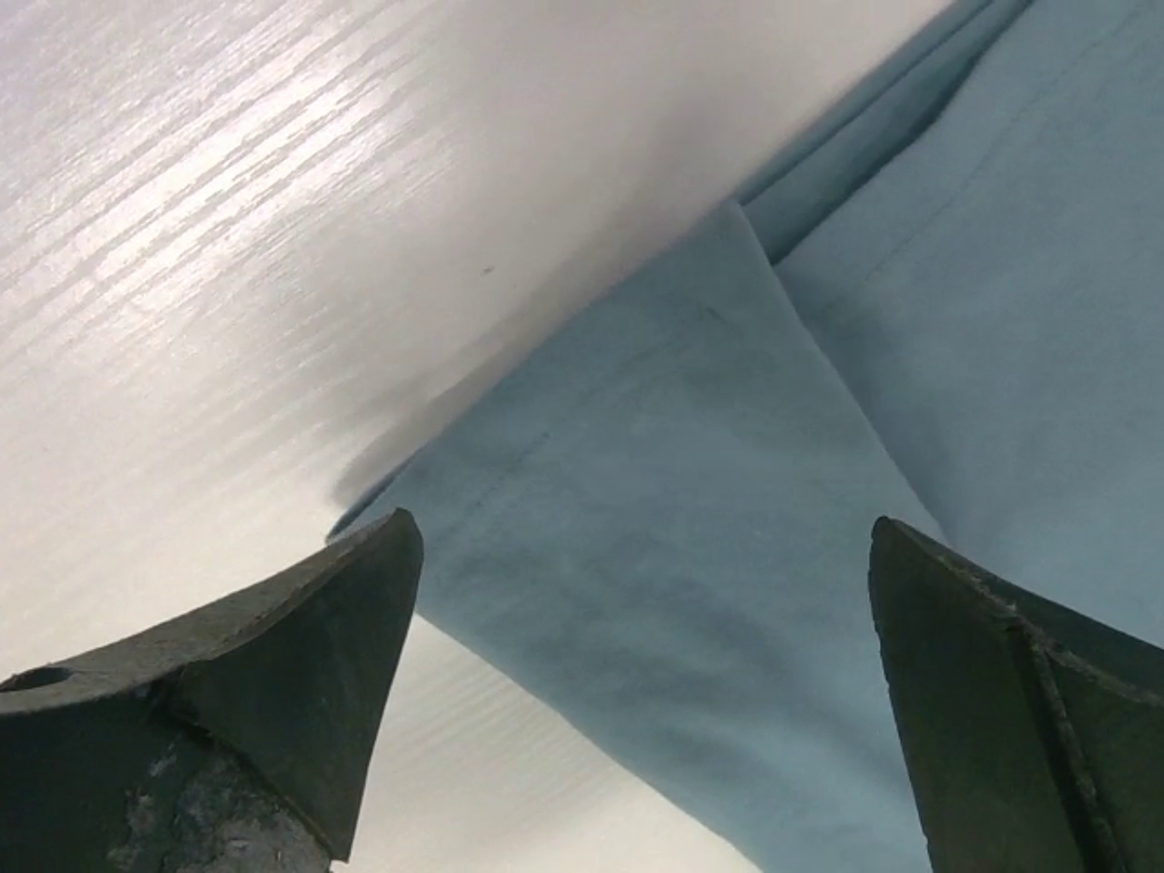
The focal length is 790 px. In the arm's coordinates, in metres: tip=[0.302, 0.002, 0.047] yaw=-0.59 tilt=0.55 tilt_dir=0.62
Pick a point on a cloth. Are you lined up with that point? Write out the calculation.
Cloth: pixel (1021, 331)
Going straight down, the gripper lands at: (603, 454)
Offset right in the picture ≈ 0.107 m
Offset up in the picture ≈ 0.026 m
Picture right, in the arm's axes = (cos(yaw), sin(yaw)) = (cos(-0.59), sin(-0.59)) = (0.831, -0.556)
Picture up, in the arm's axes = (-sin(yaw), cos(yaw)) = (0.556, 0.831)
Move = offset right × picture right + offset up × picture up = 0.107 × (0.831, -0.556) + 0.026 × (0.556, 0.831) = (0.103, -0.038) m
New position = tip + move = (0.302, 0.002) + (0.103, -0.038) = (0.405, -0.036) m
Distance to move = √(0.103² + (-0.038)²) = 0.110 m
Lined up (within 0.02 m)? 0.110 ≥ 0.02, so no
